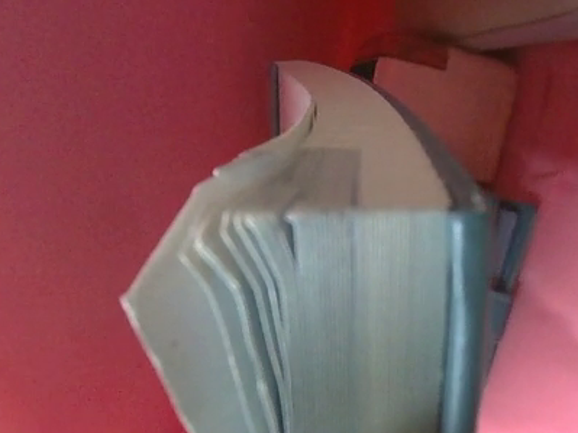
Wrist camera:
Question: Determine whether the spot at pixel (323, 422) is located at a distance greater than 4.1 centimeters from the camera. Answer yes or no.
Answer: yes

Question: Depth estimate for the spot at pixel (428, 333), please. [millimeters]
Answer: 52 millimeters

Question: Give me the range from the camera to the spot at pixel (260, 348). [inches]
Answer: 2.1 inches

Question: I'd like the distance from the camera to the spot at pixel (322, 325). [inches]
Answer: 2.1 inches

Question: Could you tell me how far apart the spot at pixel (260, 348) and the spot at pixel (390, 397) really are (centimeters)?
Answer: 1.3 centimeters

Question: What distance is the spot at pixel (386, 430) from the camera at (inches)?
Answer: 2.1 inches

